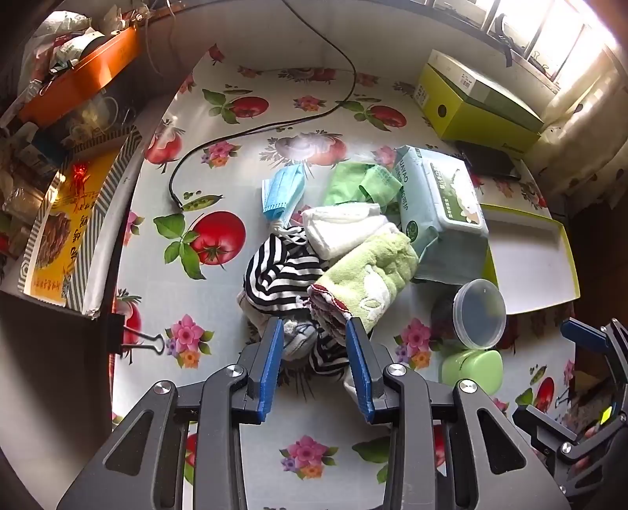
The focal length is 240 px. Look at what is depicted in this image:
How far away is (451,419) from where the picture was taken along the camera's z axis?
59 mm

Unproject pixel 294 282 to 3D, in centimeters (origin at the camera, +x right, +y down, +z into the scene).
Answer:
(-1.5, 1.6, 20.3)

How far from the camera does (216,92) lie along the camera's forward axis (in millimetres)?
331

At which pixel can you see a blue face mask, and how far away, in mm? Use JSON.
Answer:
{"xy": [283, 192], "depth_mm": 229}

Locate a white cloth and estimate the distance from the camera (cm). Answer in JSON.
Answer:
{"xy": [342, 228], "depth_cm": 22.0}

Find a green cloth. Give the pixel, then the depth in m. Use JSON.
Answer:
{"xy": [361, 183], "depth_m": 0.251}

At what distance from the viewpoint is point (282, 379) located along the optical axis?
0.217m

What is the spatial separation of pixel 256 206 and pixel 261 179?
41mm

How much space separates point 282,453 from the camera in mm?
189

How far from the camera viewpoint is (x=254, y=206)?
276 millimetres

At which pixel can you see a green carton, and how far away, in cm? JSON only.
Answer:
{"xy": [481, 102], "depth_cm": 25.6}

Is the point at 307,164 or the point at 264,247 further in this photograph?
the point at 307,164

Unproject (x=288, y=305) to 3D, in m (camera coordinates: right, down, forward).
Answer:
(-0.020, 0.035, 0.197)

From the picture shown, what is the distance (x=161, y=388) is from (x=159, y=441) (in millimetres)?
25

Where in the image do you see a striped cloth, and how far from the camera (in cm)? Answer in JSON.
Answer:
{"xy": [275, 271], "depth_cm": 20.0}

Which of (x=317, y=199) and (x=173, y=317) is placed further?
(x=317, y=199)

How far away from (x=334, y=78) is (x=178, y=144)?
0.338 m

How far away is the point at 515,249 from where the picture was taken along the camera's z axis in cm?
28.2

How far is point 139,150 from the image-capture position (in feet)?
1.034

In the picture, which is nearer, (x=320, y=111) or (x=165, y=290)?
(x=165, y=290)

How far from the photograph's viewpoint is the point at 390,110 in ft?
1.207

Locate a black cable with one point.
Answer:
[255, 130]

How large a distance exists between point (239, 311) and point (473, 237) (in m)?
0.259
